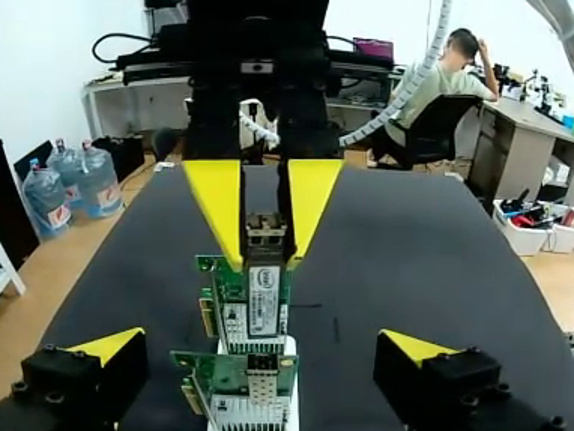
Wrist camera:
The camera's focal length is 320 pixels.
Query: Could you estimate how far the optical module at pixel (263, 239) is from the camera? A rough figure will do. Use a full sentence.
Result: The distance between the lens and the optical module at pixel (263, 239) is 13 cm.
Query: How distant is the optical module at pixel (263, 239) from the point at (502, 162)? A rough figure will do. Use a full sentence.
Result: From the point at (502, 162) to the optical module at pixel (263, 239) it is 199 cm.
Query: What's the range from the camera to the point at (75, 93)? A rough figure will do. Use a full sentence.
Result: The point at (75, 93) has a depth from the camera of 208 cm.
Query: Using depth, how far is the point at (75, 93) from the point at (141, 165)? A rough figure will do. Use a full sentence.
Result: A string stretched from the point at (75, 93) to the point at (141, 165) would measure 89 cm.
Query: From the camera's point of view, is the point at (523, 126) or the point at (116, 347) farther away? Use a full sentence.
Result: Between the point at (116, 347) and the point at (523, 126), the greater distance from the camera belongs to the point at (523, 126).
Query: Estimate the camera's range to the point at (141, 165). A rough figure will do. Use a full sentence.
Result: In this image, the depth of the point at (141, 165) is roughly 247 cm.
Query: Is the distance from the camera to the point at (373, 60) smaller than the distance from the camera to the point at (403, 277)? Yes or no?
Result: Yes.
